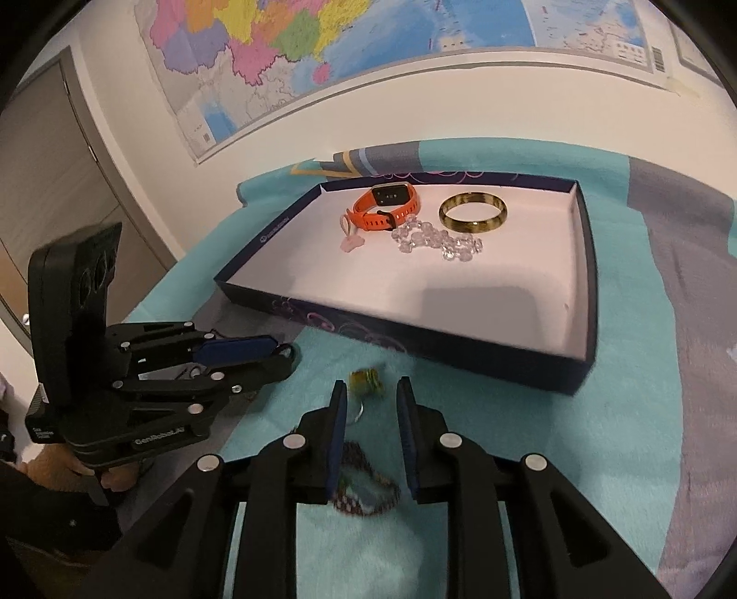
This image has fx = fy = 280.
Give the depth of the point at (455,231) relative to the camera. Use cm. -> Around 21.6 cm.
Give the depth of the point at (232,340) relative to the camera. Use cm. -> Approximately 17.3 cm.
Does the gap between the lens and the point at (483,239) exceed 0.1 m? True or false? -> true
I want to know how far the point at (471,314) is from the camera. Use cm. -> 16.2 cm or so.
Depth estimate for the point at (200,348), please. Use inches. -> The camera is 6.3 in from the point at (200,348).
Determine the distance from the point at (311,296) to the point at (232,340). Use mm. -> Around 75 mm, point to point.
